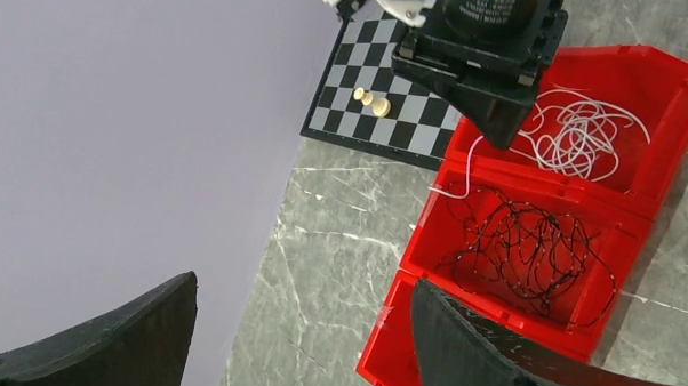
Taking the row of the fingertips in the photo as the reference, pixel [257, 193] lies above it.
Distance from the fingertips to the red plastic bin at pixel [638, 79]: 376 mm.
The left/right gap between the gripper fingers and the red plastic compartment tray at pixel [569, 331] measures 209 mm right.
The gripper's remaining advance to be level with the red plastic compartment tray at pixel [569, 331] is 90 mm.
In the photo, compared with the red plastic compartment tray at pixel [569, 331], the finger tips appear higher.
